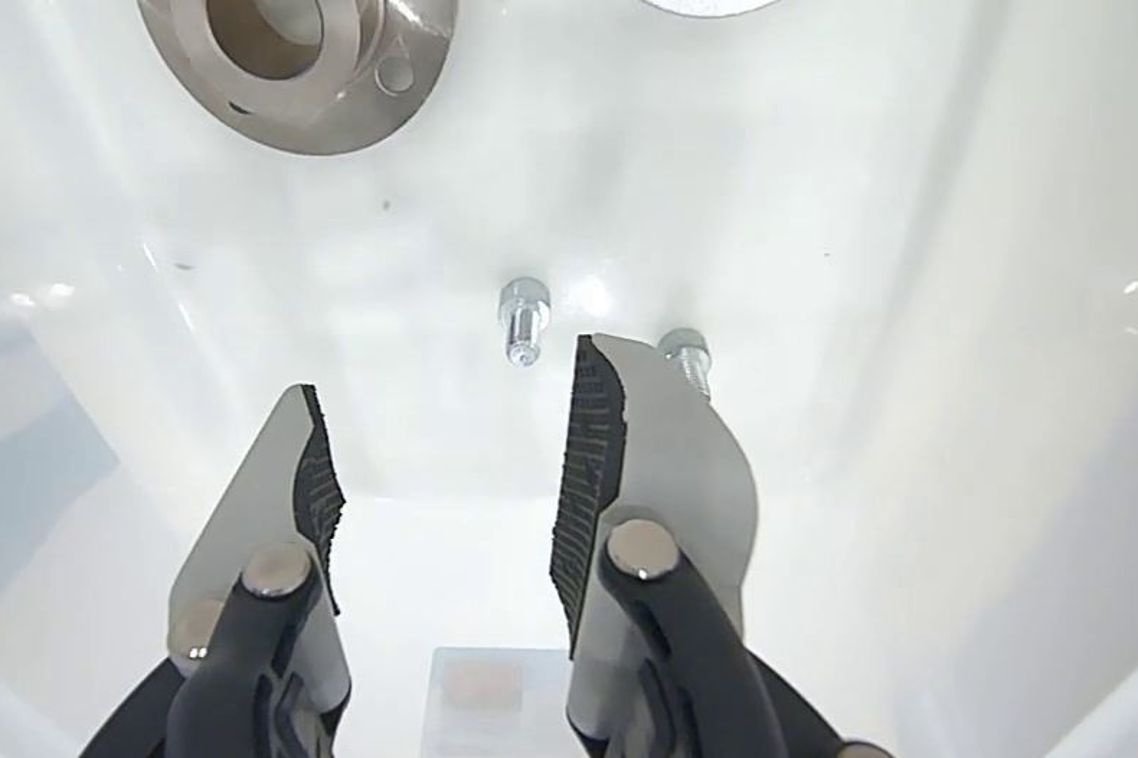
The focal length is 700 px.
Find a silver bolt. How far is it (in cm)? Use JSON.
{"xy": [526, 297], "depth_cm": 16.4}
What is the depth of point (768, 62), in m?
0.128
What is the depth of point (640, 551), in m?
0.086
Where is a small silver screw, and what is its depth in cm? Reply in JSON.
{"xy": [692, 345], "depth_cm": 17.0}
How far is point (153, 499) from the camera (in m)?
0.227
